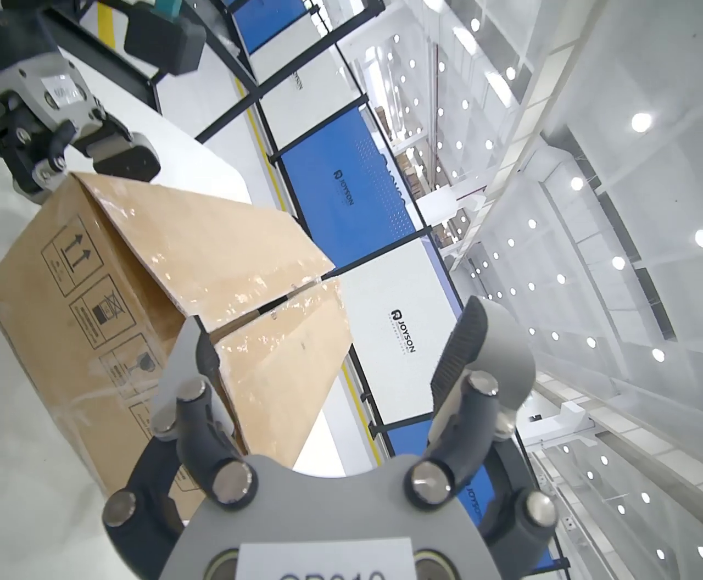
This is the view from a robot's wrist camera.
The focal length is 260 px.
Tell me the distance between point (151, 366) and the box at pixel (82, 308). (in cm)
6
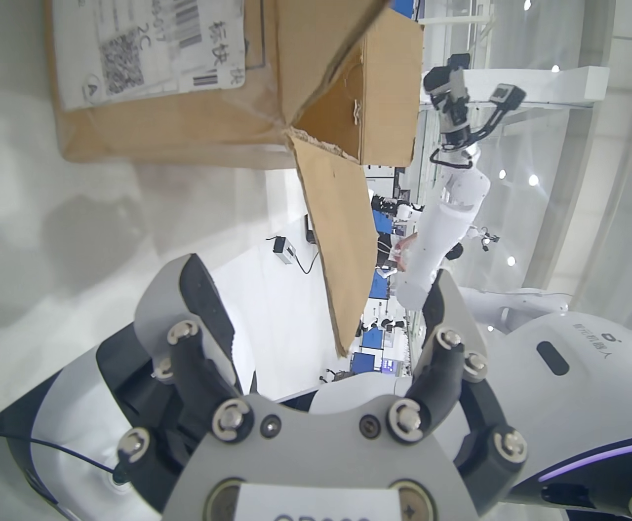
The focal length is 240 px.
Tell me the distance between point (541, 200) and point (390, 196). (in cm)
413
